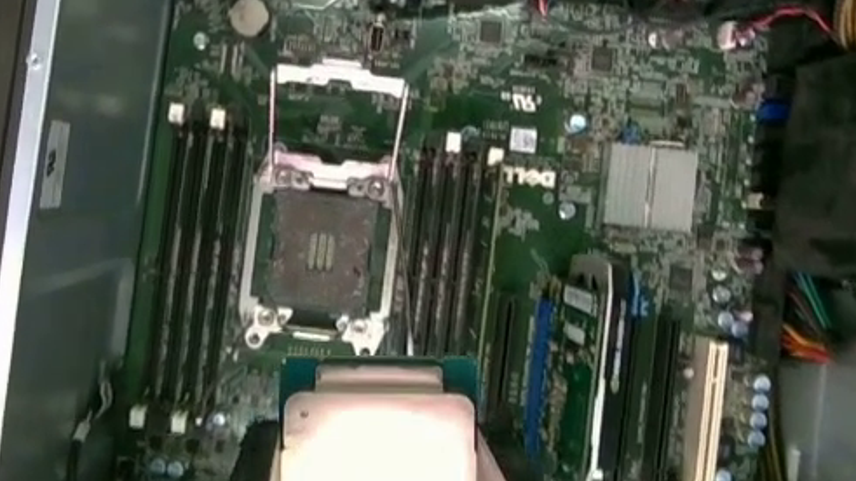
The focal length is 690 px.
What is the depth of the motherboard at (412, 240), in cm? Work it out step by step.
True size ≈ 30.5 cm
Endpoints: (146, 236), (754, 246)
Size in pixels = √((754 - 146)² + (246 - 236)²) = 608 px
Depth = focal length · true size / size in pixels = 690 · 30.5 / 608 = 34.6 cm
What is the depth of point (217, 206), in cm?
34.9
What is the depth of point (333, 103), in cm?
35.3
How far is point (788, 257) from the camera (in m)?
0.31
